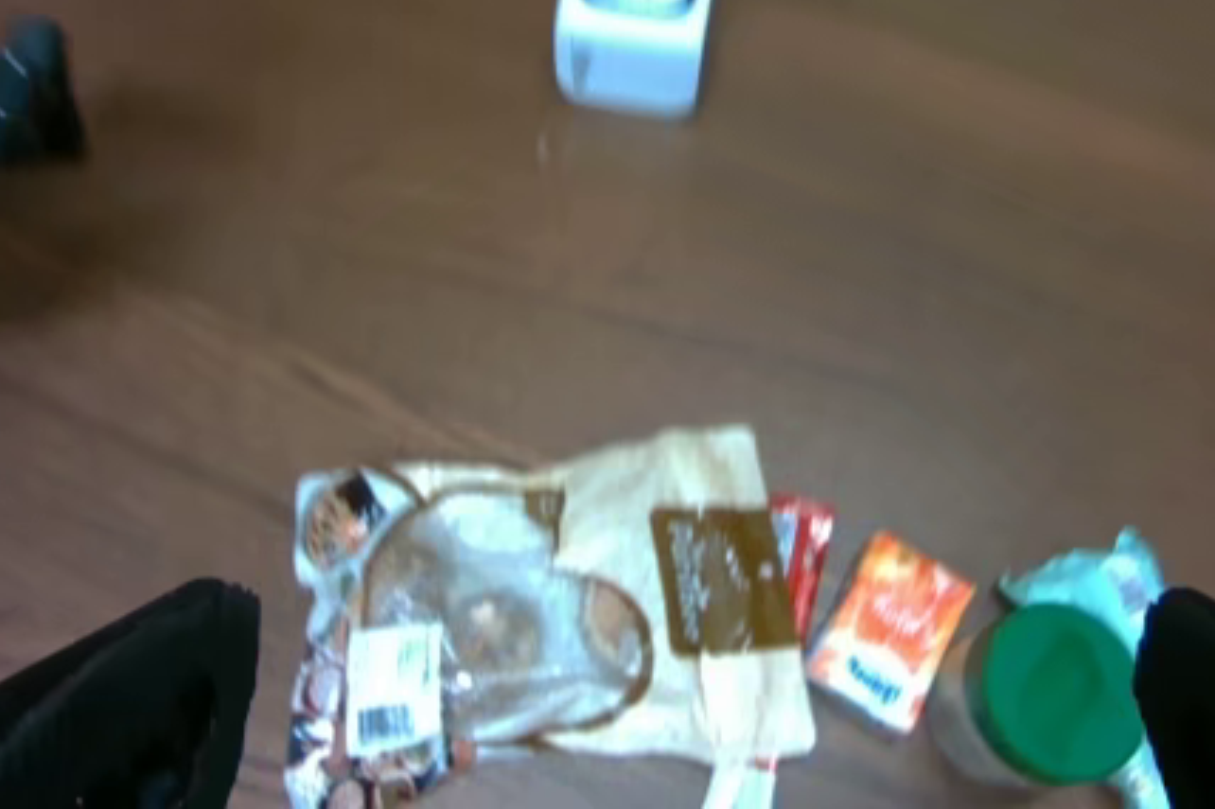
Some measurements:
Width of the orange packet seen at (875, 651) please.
0.050 m.
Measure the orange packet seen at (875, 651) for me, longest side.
0.072 m.
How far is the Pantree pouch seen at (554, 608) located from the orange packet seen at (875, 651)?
0.146 m.
